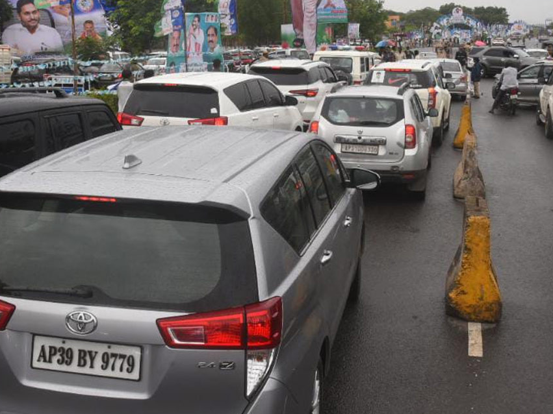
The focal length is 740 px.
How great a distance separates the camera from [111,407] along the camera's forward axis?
9.94 ft

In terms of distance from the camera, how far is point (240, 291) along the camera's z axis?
3051mm

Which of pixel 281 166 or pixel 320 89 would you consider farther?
pixel 320 89

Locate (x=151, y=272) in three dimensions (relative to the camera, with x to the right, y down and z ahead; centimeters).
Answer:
(-52, 27, 309)

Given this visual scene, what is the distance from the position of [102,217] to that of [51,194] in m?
0.25

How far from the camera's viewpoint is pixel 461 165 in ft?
38.0

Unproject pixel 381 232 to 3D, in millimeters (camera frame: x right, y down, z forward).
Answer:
(1289, 313, 9141)

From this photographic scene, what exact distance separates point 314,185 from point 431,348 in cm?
175

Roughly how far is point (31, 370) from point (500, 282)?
5182 mm

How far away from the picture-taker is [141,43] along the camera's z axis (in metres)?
53.4

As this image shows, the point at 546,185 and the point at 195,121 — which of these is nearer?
the point at 195,121

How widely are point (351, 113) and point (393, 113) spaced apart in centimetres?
60

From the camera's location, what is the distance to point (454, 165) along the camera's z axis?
14248 mm

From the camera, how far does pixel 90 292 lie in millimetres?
3079

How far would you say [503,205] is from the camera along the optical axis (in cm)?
1061

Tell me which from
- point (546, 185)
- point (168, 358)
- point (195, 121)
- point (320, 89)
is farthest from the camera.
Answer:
point (320, 89)

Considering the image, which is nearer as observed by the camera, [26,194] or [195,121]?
[26,194]

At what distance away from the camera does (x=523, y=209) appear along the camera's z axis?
33.9 feet

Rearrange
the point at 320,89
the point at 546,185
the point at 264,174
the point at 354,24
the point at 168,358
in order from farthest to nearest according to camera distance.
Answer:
the point at 354,24 > the point at 320,89 > the point at 546,185 > the point at 264,174 > the point at 168,358

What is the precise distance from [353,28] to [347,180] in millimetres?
56989

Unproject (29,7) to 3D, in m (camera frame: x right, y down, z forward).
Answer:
(-18.00, -14.55, 53.48)

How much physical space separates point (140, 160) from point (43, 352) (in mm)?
1025

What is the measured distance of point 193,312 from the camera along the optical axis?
3005mm
